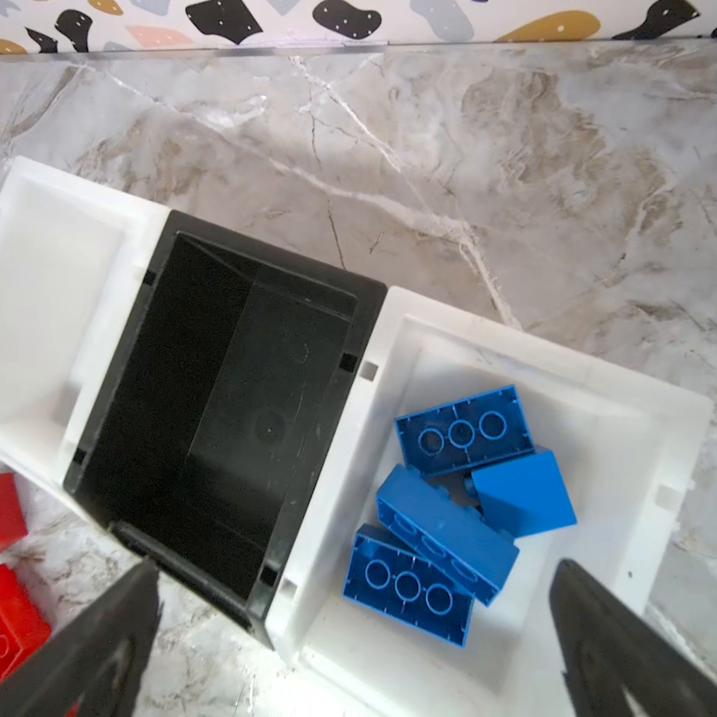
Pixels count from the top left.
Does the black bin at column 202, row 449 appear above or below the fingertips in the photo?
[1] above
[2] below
1
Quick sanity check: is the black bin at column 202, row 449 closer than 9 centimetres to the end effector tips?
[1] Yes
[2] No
2
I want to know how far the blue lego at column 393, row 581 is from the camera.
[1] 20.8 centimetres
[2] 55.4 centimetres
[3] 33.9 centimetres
1
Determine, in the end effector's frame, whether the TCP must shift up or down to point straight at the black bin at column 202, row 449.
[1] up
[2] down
2
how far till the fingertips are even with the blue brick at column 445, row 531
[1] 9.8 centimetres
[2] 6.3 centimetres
2
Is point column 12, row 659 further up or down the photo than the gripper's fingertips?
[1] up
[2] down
2
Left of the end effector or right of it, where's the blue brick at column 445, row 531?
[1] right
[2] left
1
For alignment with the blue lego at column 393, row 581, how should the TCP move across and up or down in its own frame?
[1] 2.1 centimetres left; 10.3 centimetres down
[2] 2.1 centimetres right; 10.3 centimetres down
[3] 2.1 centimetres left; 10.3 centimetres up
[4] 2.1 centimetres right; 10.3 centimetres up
2
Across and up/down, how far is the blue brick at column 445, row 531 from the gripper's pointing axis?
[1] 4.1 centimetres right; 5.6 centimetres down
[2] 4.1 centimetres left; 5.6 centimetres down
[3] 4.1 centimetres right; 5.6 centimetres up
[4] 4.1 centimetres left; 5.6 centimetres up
1
